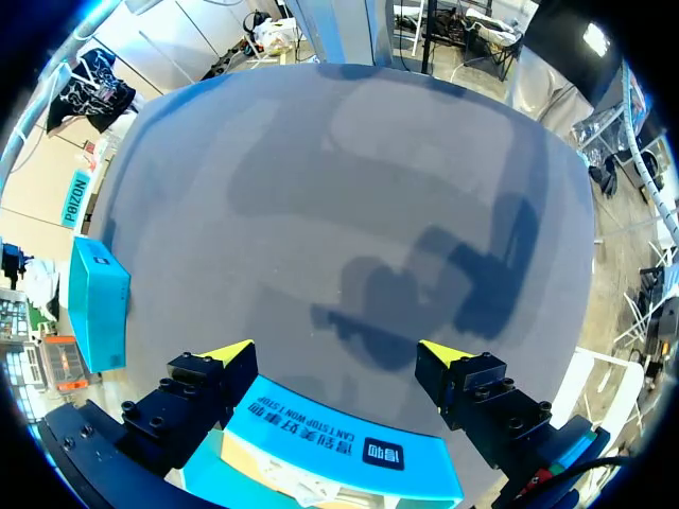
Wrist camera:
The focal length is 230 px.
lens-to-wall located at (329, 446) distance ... 19.6 cm
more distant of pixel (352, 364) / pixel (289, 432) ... pixel (352, 364)
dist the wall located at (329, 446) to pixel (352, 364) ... 12.3 cm
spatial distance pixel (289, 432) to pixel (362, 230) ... 28.2 cm
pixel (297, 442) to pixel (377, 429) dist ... 12.6 cm
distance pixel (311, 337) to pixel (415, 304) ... 15.2 cm
